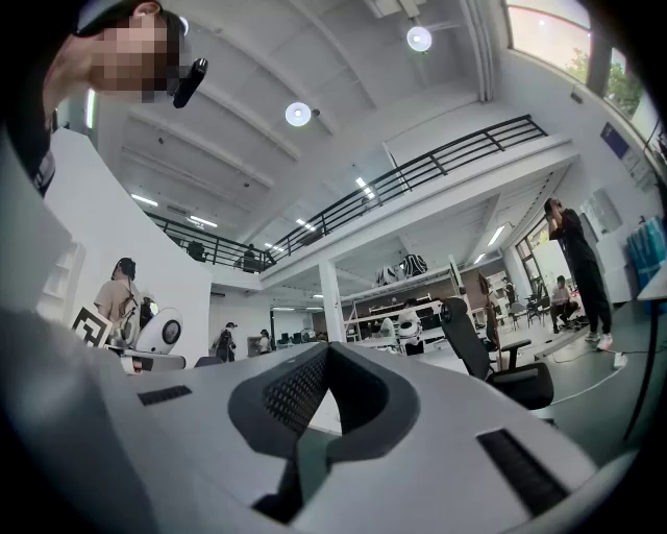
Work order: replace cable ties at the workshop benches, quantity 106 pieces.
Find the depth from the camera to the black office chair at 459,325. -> Approx. 2.9 feet
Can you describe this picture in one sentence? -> A fisheye view of a bright, high-ceilinged workspace with an upper walkway, several people, office chairs and equipment, seen over a pale surface with a dark-rimmed opening.
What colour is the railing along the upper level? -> The railing is black.
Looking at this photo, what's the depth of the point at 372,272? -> Approx. 16.1 feet
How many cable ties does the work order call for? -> 106 pieces
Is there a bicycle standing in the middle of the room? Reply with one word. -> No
